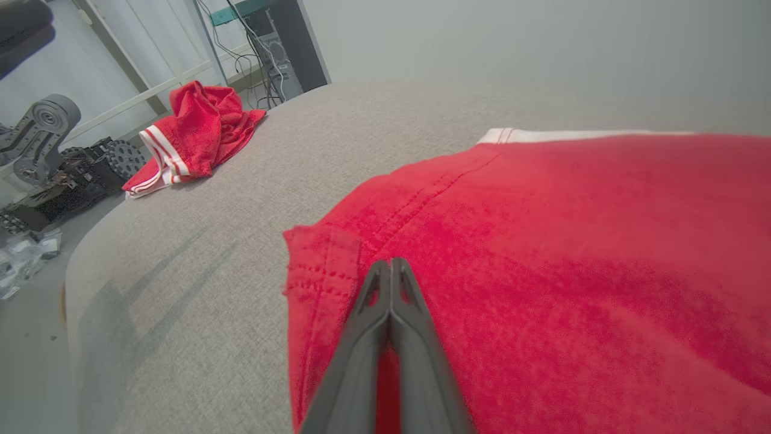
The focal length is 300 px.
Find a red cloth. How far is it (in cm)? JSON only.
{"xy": [199, 136], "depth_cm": 31.5}
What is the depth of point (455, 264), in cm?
9.7
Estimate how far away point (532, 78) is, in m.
0.551
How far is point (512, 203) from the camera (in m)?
0.108
